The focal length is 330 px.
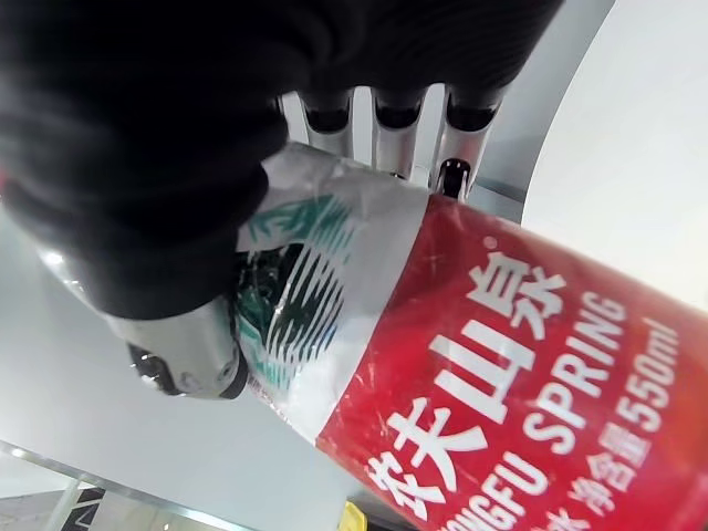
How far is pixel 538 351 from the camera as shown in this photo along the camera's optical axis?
0.065 meters

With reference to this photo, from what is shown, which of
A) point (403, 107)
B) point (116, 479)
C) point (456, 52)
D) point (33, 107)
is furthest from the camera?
point (116, 479)

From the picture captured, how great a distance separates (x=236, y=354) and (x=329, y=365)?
0.025m

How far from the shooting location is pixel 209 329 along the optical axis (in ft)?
0.243

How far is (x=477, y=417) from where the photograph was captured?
0.068 meters

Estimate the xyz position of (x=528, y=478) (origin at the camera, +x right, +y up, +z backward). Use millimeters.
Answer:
(36, -39, -65)

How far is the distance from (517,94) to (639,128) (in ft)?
1.466

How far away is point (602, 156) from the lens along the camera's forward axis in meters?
0.354

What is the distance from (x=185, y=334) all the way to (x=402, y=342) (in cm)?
4.6

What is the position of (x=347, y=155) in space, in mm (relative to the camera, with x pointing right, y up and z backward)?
(1, 49, -133)

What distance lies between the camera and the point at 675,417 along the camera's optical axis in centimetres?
6.1

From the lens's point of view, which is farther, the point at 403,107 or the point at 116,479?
the point at 116,479

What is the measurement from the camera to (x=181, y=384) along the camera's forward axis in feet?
0.257

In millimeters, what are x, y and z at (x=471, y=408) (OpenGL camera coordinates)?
(26, -26, -68)

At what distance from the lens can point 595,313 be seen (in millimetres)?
65

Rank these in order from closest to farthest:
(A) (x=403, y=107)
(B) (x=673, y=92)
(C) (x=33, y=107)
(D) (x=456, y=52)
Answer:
(C) (x=33, y=107), (D) (x=456, y=52), (A) (x=403, y=107), (B) (x=673, y=92)

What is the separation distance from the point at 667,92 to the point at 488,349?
1.231ft

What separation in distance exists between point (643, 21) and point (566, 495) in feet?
1.651

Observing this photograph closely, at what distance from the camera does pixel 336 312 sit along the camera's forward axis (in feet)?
0.239

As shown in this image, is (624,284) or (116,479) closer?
(624,284)

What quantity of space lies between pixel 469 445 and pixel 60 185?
85mm

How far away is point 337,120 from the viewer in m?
0.119

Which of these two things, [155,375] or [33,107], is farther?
[155,375]
